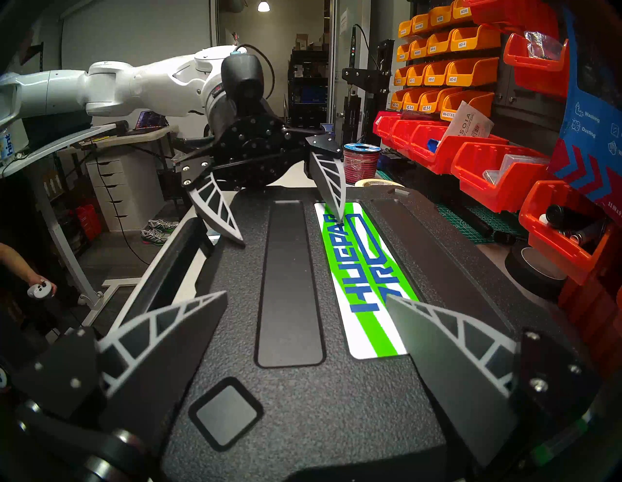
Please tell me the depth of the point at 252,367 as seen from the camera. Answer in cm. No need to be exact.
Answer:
9 centimeters
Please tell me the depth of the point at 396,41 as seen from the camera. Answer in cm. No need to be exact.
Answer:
87 centimeters
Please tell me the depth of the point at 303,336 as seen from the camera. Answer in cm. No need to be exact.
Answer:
10 centimeters
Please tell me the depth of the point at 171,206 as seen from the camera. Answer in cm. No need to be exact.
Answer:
245 centimeters
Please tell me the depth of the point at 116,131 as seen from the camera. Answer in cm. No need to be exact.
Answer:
176 centimeters
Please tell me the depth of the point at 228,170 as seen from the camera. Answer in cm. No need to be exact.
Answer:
21 centimeters
